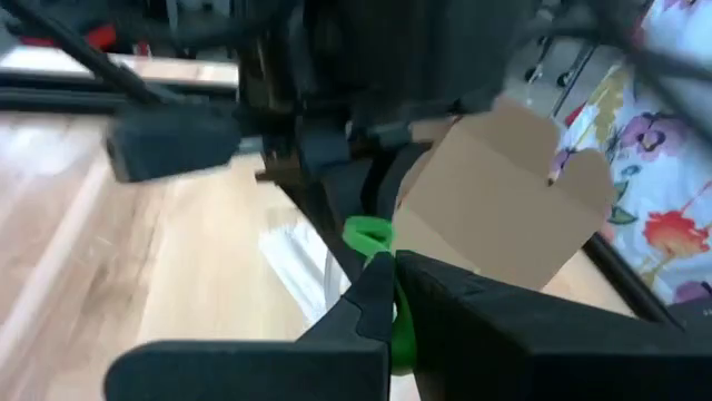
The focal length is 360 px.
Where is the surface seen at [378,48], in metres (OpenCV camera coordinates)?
(0.007, -0.050, 0.117)

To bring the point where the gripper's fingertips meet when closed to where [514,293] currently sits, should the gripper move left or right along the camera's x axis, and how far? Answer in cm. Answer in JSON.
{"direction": "right", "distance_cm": 1.8}

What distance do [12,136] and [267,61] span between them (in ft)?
1.41

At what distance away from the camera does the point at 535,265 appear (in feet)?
1.03

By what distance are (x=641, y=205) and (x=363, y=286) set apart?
1.39 m

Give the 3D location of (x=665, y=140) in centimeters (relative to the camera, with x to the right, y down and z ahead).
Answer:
(91.9, -18.4, 106.4)

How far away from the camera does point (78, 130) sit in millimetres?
419

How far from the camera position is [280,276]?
1.052ft

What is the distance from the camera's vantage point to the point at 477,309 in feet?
0.19

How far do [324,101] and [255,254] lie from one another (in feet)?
0.76

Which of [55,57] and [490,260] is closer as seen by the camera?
[490,260]

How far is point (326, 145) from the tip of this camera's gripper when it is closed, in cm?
5.8

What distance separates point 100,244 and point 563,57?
3.31 m

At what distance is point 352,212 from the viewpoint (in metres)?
0.17

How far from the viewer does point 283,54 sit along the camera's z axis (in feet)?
0.44

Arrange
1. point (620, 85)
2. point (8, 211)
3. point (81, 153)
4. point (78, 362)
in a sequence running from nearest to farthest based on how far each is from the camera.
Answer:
1. point (78, 362)
2. point (8, 211)
3. point (81, 153)
4. point (620, 85)

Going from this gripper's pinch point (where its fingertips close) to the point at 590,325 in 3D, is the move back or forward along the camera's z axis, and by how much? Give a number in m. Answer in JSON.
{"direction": "back", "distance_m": 0.060}

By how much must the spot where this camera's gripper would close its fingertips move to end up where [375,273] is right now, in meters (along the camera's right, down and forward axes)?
(-0.006, -0.002, -0.023)

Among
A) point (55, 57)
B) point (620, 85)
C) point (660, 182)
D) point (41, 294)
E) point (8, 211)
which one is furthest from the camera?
point (620, 85)

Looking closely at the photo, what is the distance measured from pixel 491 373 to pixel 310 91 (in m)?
0.11

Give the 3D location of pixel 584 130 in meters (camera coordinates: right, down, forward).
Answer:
(0.843, -0.266, 1.328)

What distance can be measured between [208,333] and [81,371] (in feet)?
0.26

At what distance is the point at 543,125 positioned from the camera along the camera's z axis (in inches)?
12.16

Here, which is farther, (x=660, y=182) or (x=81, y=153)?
(x=660, y=182)

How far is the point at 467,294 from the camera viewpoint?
65mm

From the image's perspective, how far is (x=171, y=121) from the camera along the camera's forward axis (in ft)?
0.34

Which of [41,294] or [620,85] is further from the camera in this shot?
[620,85]
